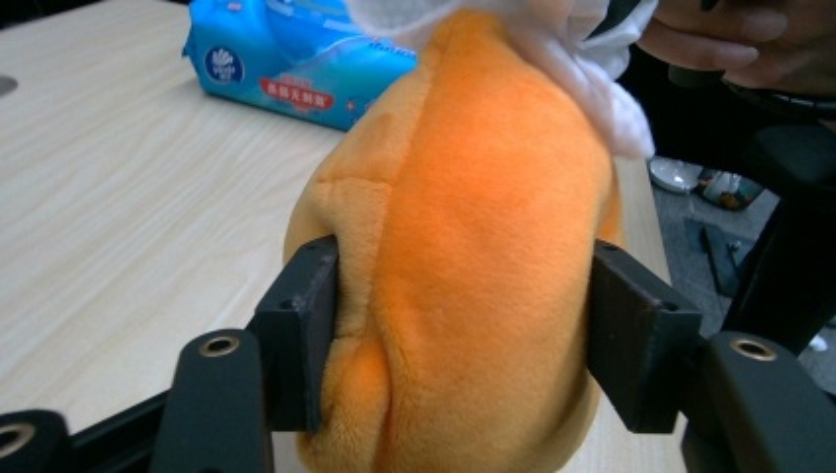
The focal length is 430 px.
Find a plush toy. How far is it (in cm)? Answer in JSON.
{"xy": [460, 192], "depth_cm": 8.0}
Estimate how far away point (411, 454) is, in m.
0.07
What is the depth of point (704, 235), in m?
1.32
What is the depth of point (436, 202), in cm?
8.0
